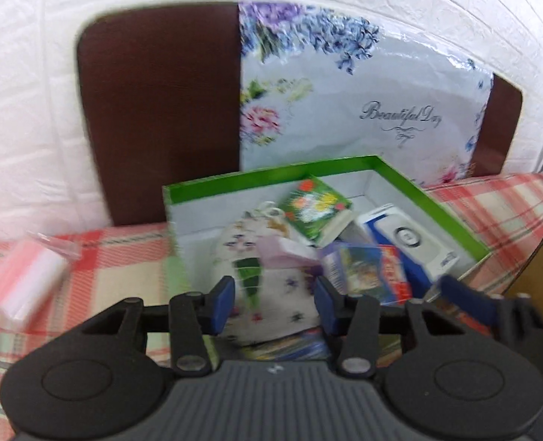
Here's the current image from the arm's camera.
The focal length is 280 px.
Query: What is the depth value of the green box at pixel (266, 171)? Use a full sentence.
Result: Relative to the camera, the green box at pixel (266, 171) sits at a depth of 0.303 metres.
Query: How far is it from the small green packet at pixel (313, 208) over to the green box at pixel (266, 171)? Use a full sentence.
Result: The small green packet at pixel (313, 208) and the green box at pixel (266, 171) sit about 0.065 metres from each other.
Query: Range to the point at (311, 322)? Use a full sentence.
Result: Along the camera's viewing axis, the point at (311, 322) is 0.192 metres out.
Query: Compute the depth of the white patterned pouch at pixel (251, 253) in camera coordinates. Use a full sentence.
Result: The white patterned pouch at pixel (251, 253) lies at roughly 0.221 metres from the camera.
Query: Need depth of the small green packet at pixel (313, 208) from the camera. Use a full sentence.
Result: The distance from the camera to the small green packet at pixel (313, 208) is 0.300 metres.
